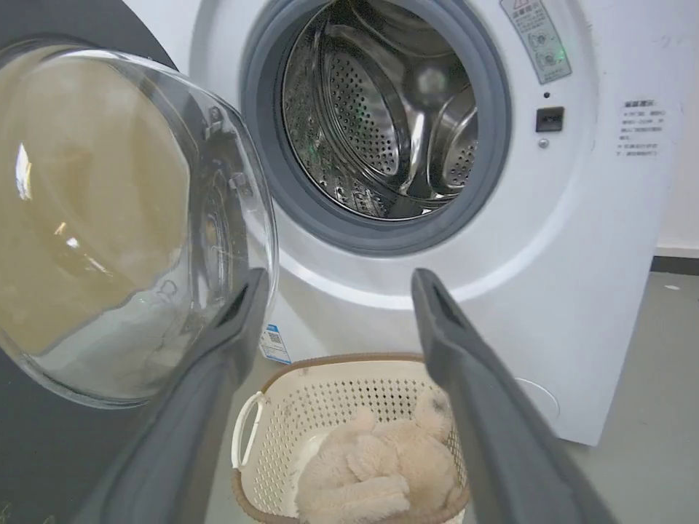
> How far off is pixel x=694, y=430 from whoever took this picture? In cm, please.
53.3 cm
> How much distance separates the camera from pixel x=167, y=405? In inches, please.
2.6 in
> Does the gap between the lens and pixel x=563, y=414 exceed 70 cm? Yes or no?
no
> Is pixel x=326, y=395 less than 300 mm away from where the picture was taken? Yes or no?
no
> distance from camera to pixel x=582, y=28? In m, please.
0.286 m
